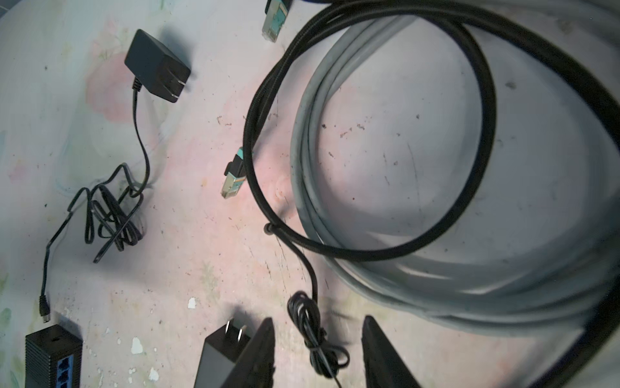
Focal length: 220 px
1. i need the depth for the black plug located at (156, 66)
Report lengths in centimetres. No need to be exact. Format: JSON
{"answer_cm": 19}
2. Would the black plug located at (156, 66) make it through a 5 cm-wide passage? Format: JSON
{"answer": true}
